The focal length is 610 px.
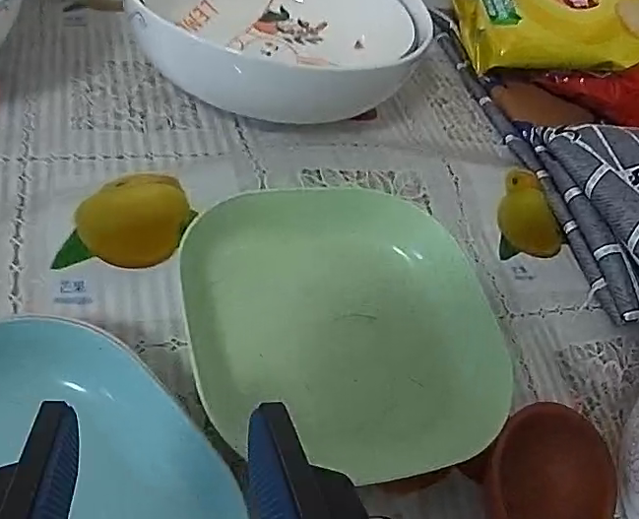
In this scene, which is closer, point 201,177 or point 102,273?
point 102,273

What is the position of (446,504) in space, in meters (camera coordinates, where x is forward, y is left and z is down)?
(0.246, -0.060, 0.104)

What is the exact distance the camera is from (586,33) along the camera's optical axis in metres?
0.41

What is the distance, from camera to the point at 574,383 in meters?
0.31

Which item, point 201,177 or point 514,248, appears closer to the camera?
point 201,177

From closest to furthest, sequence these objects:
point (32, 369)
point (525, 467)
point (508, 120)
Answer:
1. point (32, 369)
2. point (525, 467)
3. point (508, 120)

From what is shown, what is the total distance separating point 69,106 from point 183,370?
0.18m

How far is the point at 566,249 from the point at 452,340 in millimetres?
132

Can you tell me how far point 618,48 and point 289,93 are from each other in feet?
0.94

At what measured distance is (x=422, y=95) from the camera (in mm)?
429

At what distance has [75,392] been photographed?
214 millimetres

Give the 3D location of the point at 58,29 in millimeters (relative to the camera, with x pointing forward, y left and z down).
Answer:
(374, 175, -164)

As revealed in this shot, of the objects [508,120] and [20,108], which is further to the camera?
[508,120]

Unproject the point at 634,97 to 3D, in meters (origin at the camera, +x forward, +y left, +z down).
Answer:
(0.452, -0.275, -0.132)

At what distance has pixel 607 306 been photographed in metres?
0.34

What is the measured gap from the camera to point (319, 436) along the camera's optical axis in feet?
0.81

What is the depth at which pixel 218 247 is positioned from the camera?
276mm

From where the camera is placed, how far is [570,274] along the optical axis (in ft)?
1.17

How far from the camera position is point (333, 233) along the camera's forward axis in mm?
310

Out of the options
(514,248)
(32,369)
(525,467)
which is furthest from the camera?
(514,248)

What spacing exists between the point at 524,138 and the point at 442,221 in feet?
0.40

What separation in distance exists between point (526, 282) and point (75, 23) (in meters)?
0.34
